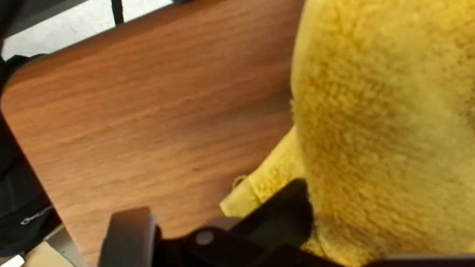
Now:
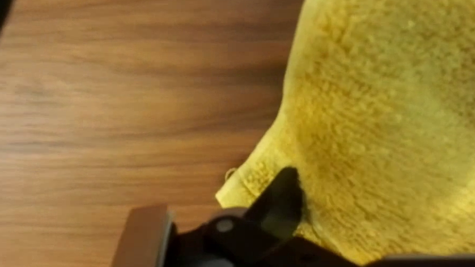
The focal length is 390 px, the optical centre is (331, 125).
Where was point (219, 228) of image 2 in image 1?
on the gripper
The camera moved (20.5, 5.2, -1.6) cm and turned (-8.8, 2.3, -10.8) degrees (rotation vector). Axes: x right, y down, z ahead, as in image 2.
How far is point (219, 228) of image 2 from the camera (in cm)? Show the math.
Match in image 1: it moves with the camera, so can't triangulate
Depth by eye ≈ 10.5 cm
